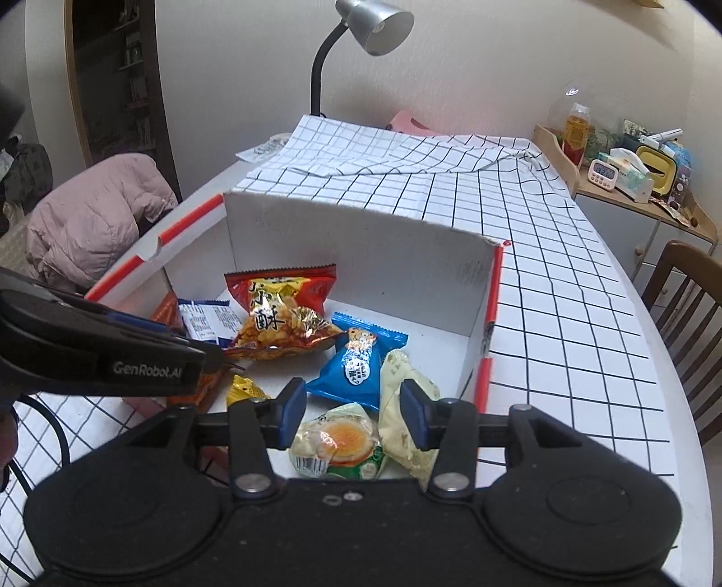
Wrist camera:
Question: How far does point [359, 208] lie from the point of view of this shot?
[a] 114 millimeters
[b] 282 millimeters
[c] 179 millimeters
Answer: b

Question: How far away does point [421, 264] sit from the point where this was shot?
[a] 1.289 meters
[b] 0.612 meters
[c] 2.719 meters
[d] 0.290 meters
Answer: d

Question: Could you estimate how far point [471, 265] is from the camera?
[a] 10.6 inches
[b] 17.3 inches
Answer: a

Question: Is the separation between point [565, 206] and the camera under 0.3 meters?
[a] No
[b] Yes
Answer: a

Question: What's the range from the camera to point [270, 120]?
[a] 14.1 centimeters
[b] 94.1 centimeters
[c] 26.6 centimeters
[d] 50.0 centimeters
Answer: b

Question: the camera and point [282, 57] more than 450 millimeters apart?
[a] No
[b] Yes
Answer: b

